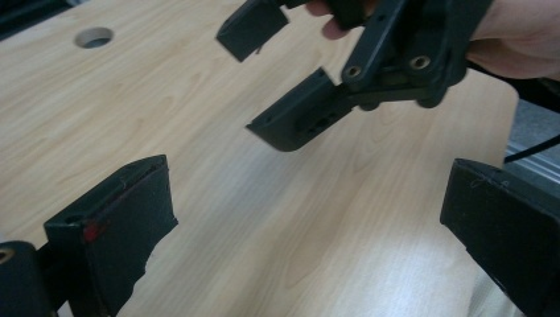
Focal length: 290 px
does the spot at pixel column 235, row 194 sit closer to the lens than the spot at pixel column 342, row 297 does
nope
does the spot at pixel column 523, row 35 sit closer to the lens than the spot at pixel column 263, row 206 does
yep
does the spot at pixel column 93, row 73 sit closer to the lens than the spot at pixel column 456, row 201 does
nope
What's the depth to the spot at pixel column 498, row 112? I need it in cm. Roughly is fine. Just the number.
34
Work out how far the spot at pixel column 235, row 194 is from the spot at pixel column 498, row 112. I need it in cm. Roughly is fine. Just the number.
33
Let me check the distance from the spot at pixel column 263, row 206 to the spot at pixel column 342, row 297. I need it in cm. Roughly is fine. Just the number.
10
distance from the spot at pixel column 523, row 35 to the spot at pixel column 93, row 73? I need it in cm. Roughly is fine. Just the number.
40
